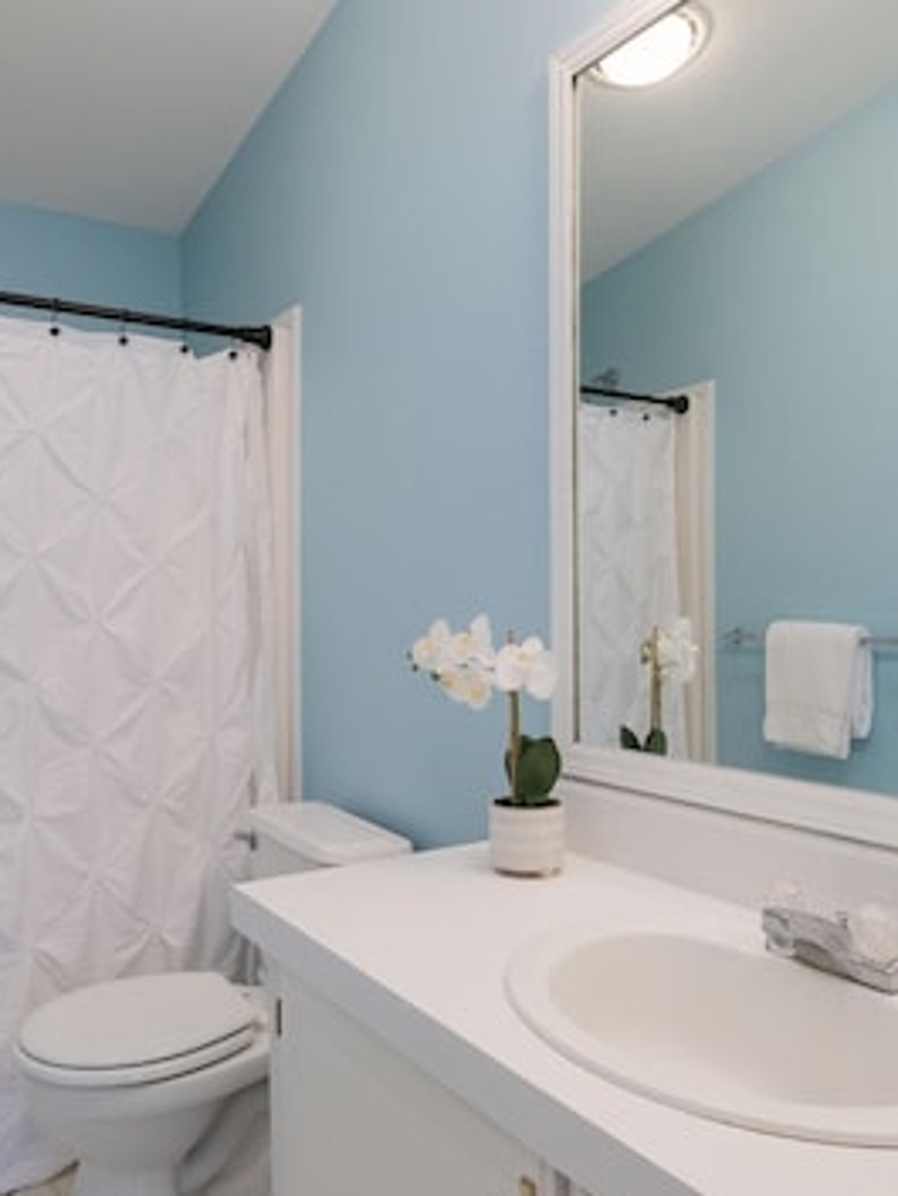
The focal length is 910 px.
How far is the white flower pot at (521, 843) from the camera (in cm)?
123.4
